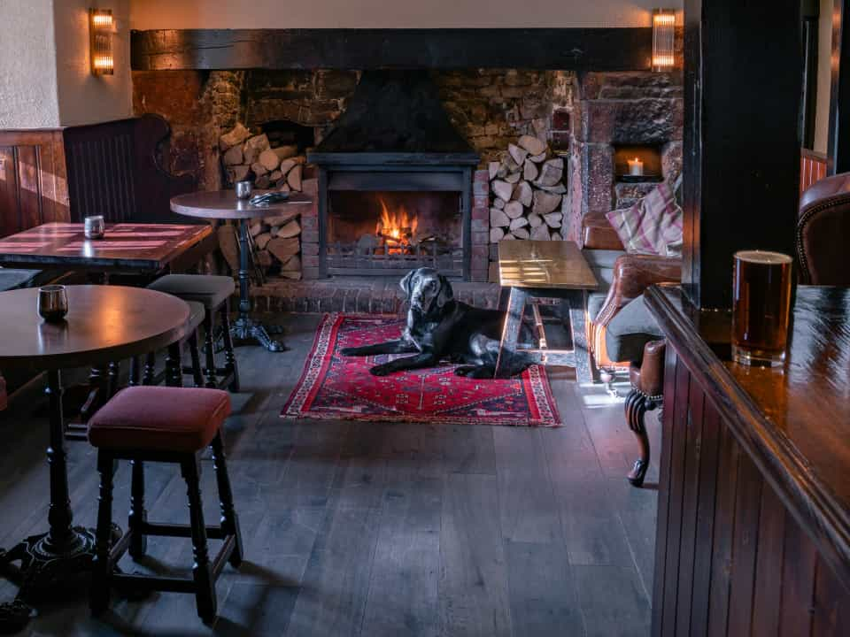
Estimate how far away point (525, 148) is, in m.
6.219
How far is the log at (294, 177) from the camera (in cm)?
620.3
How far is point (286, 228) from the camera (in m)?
6.238
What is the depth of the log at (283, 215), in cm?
626.2
